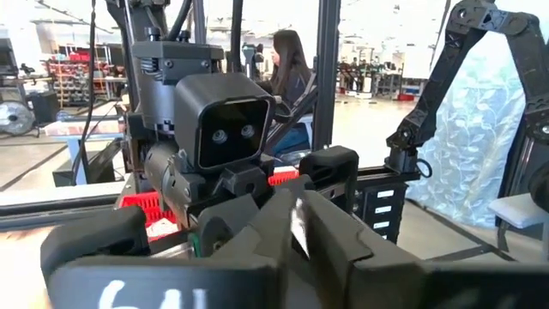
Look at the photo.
Query: So how far away from us is the surface at (488, 183) in this picture? Answer in cm. Leave out the unit.
Result: 201
Query: closest to cam between the surface at (333, 287) and the surface at (112, 278)?
Result: surface at (112, 278)
Query: I need to know which is nearer the camera, the surface at (235, 94) or the surface at (456, 293).
Result: surface at (456, 293)
Query: As seen in the photo, which lies farther from the camera: the surface at (147, 250) or the surface at (29, 122)?
Result: surface at (29, 122)
Query: Find the real distance, not the image one, between the surface at (112, 278) and the surface at (235, 94). Answer in cm. Leave out the unit.
Result: 13
